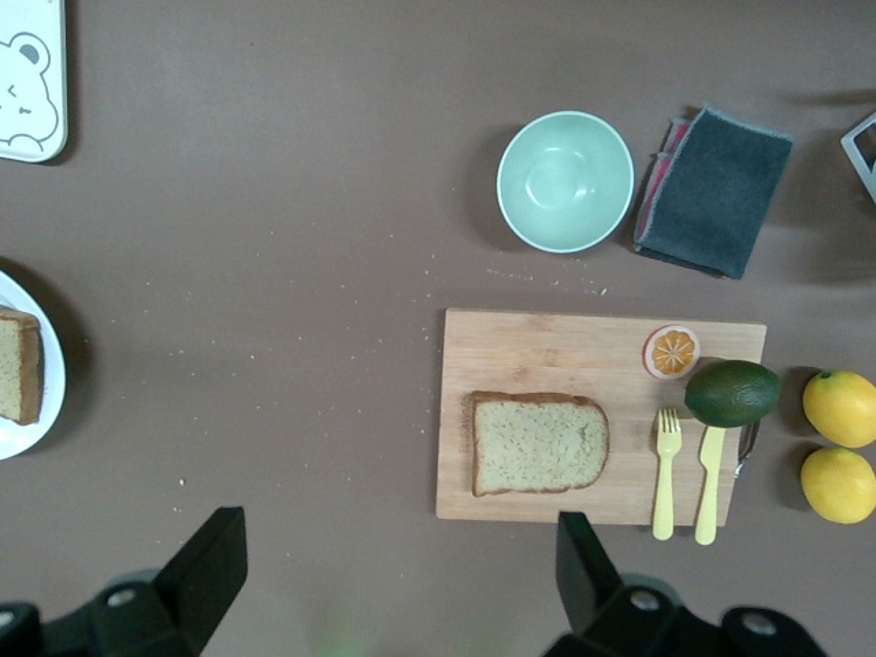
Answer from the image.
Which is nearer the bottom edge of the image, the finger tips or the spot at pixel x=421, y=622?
the spot at pixel x=421, y=622
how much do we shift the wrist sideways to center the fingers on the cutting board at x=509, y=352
right by 8.4cm
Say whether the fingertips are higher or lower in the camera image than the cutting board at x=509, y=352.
lower
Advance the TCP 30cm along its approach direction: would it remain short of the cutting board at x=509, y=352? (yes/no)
yes
